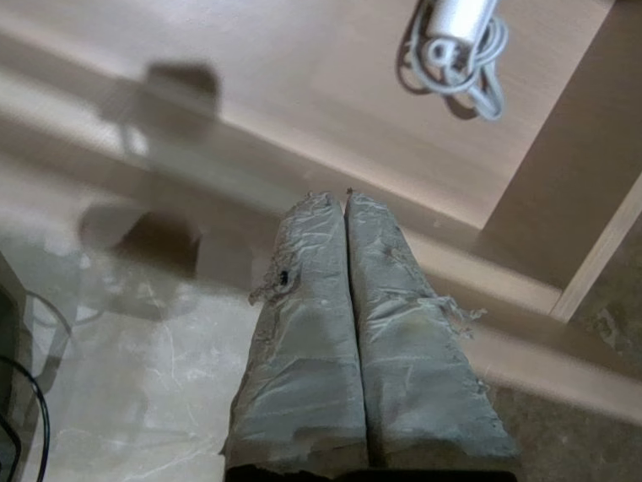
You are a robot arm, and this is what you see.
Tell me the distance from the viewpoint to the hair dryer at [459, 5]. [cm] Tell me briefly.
Measured from the camera, the hair dryer at [459, 5] is 37.5 cm away.
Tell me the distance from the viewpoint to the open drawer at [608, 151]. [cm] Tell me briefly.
Measured from the camera, the open drawer at [608, 151] is 39.6 cm away.
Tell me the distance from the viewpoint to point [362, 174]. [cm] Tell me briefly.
Measured from the camera, point [362, 174] is 44.2 cm away.
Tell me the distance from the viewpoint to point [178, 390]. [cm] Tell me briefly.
Measured from the camera, point [178, 390] is 76.9 cm away.
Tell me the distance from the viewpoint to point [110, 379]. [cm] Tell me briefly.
Measured from the camera, point [110, 379] is 73.9 cm away.
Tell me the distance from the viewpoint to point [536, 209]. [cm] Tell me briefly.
Measured from the camera, point [536, 209] is 44.0 cm away.
